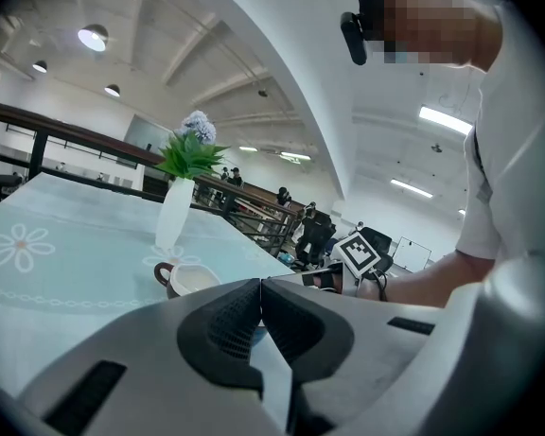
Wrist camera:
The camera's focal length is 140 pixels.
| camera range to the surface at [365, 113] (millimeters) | 2266 |
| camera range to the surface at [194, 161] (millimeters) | 297 |
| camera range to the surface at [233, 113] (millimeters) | 4080 |
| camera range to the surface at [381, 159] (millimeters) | 3314 |
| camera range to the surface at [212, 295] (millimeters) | 80 |
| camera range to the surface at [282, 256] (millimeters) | 2194 |
